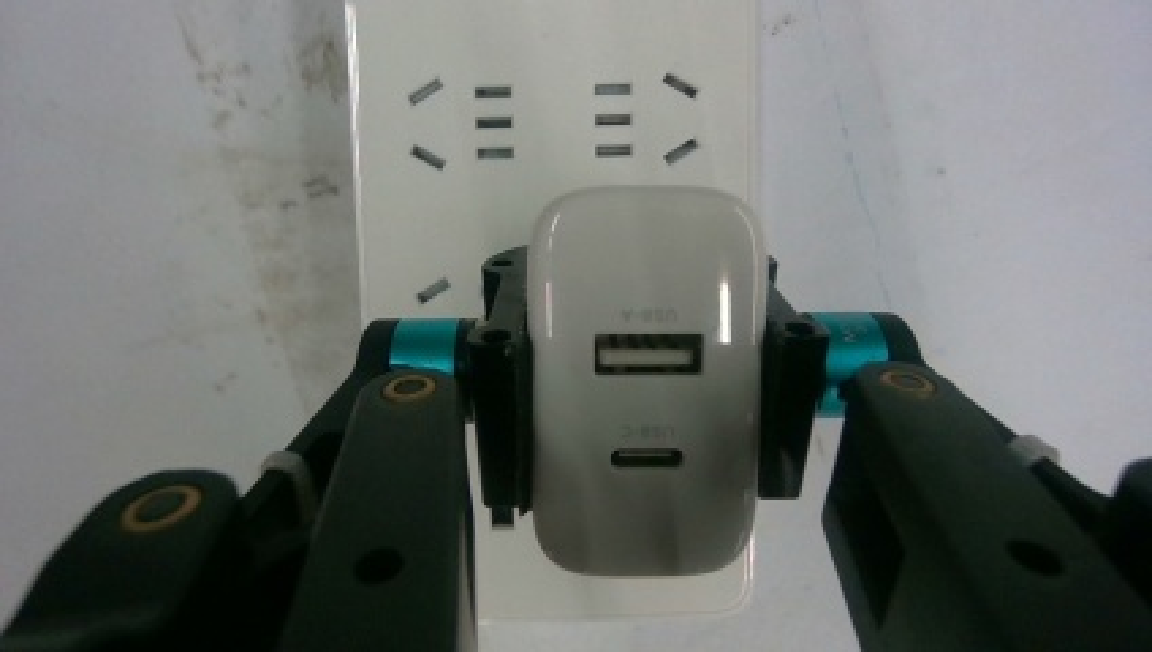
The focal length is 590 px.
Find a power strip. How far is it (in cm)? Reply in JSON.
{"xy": [531, 101], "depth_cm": 12.3}
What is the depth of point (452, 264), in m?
0.13
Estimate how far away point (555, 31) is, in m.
0.12
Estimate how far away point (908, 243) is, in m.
0.15
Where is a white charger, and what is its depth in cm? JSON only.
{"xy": [645, 251], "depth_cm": 8.5}
